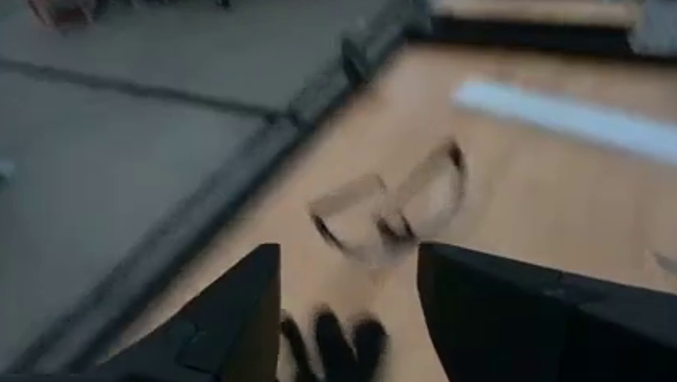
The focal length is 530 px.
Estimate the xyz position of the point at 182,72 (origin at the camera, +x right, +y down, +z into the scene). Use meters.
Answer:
(-0.817, -0.621, 2.691)

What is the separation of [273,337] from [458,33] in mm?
705

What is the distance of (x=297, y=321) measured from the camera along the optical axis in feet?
1.39

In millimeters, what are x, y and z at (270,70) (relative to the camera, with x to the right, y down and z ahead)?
(-336, -590, 2550)

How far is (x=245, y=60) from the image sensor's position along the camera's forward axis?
2.68m

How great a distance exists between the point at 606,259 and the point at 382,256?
177mm

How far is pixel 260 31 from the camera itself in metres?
2.92

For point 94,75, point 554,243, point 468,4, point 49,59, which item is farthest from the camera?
point 49,59

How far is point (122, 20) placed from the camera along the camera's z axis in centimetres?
348.4

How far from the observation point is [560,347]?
6.7 cm

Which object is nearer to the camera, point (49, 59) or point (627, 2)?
point (627, 2)

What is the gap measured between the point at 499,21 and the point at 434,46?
94mm

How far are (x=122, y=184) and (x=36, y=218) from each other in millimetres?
336

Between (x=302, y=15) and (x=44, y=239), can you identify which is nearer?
(x=44, y=239)

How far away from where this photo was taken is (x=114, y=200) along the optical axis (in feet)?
6.34

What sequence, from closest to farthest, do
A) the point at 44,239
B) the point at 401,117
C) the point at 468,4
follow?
the point at 401,117, the point at 468,4, the point at 44,239

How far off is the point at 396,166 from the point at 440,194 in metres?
0.07

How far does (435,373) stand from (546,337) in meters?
0.32

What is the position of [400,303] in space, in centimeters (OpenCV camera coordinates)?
(4.8, 8.9, 42.3)

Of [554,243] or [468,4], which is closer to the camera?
[554,243]

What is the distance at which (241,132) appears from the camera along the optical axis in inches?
84.98

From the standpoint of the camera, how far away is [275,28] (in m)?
2.93

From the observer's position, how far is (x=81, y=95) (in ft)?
8.80
